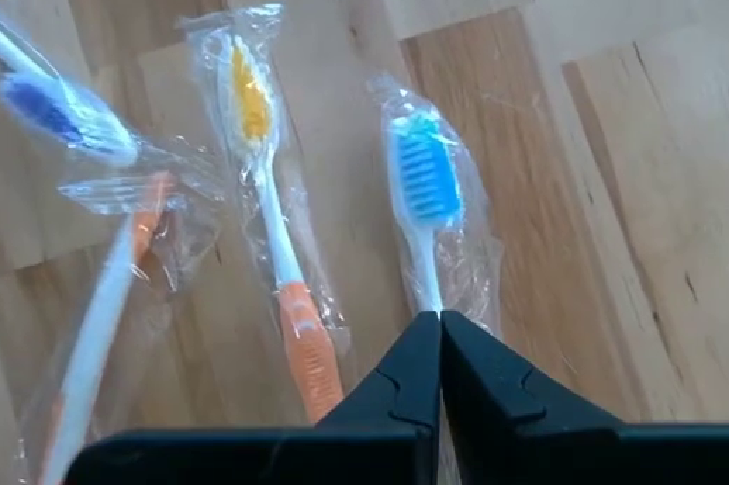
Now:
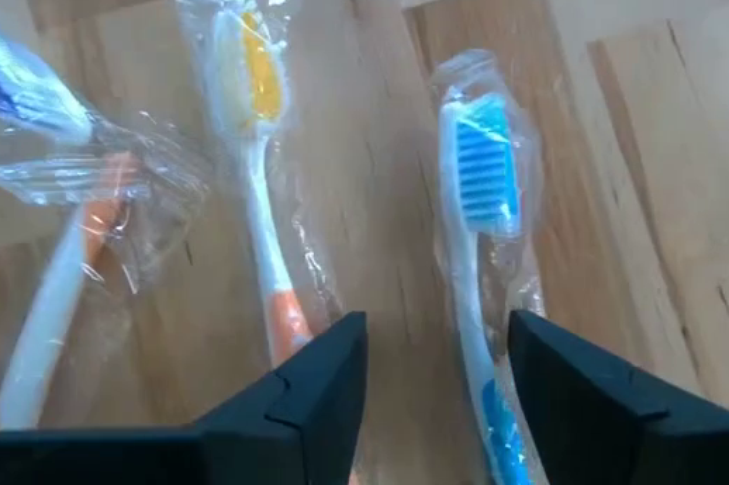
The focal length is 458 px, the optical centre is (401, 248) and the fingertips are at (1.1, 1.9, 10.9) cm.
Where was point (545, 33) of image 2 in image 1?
[524, 57]
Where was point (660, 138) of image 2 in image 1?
[629, 146]
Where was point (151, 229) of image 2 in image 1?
[187, 235]
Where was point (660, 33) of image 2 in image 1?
[627, 52]
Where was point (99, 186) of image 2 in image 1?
[146, 199]
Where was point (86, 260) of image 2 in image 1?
[134, 262]
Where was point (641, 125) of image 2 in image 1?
[611, 135]
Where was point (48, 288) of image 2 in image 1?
[104, 286]
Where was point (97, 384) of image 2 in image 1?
[145, 368]
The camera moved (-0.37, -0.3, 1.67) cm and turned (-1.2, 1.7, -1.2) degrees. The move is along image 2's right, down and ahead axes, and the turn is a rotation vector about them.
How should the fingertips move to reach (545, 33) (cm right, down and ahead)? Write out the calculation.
Match in image 1: (524, 57)
Lens distortion: small
Without the rotation = (524, 57) rotated by (1.2, -1.7, 1.2) degrees = (515, 50)
Disparity in x = 515 - 545 = -30 px
Pixels from centre = 515 - 401 = 114 px
Depth = (focal length * move right - pixels from centre * move ahead) / disparity = (458 * (-0.37) - 114 * 1.67) / (-30) = (-169.46 - 190.38) / (-30) = -359.84 / (-30) = 12.0 cm
Right of the camera = (x - centre x) * depth / focal length = (545 - 401) * 12.0 / 458 = 3.8 cm
Down from the camera = (y - centre y) * depth / focal length = (33 - 248) * 12.0 / 458 = -5.6 cm
From the fingertips = (right, down, depth) - fingertips = (3.8, -5.6, 12.0) - (1.1, 1.9, 10.9) = (2.7, -7.5, 1.1) cm
Between the fingers? no
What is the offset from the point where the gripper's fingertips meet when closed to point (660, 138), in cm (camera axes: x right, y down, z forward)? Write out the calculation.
Match in image 1: (629, 146)
Lens distortion: small
Without the rotation = (629, 146) rotated by (1.2, -1.7, 1.2) degrees = (615, 142)
Disparity in x = 615 - 660 = -45 px
Pixels from centre = 615 - 401 = 214 px
Depth = (focal length * move right - pixels from centre * move ahead) / disparity = (458 * (-0.37) - 214 * 1.67) / (-45) = (-169.46 - 357.38) / (-45) = -526.84 / (-45) = 11.7 cm
Right of the camera = (x - centre x) * depth / focal length = (660 - 401) * 11.7 / 458 = 6.6 cm
Down from the camera = (y - centre y) * depth / focal length = (138 - 248) * 11.7 / 458 = -2.8 cm
From the fingertips = (right, down, depth) - fingertips = (6.6, -2.8, 11.7) - (1.1, 1.9, 10.9) = (5.5, -4.7, 0.8) cm
Between the fingers? no
